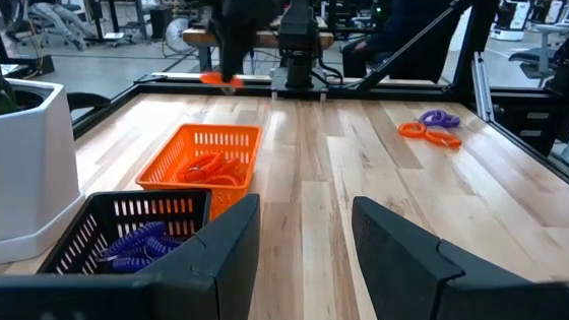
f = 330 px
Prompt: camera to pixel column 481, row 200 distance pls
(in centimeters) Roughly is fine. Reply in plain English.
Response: Seen from the camera, pixel column 481, row 200 lies at a depth of 40 centimeters.

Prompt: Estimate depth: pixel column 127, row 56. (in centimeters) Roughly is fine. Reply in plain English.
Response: The camera sees pixel column 127, row 56 at a depth of 352 centimeters.

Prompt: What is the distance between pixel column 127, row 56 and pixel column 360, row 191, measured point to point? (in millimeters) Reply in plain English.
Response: Straight-line distance, pixel column 127, row 56 to pixel column 360, row 191: 3778 millimeters.

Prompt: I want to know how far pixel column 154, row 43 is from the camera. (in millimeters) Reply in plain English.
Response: The depth of pixel column 154, row 43 is 4043 millimeters.

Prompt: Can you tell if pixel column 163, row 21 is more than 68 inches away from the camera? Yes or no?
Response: yes

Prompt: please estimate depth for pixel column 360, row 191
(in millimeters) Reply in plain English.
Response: Pixel column 360, row 191 appears at a camera distance of 411 millimeters.

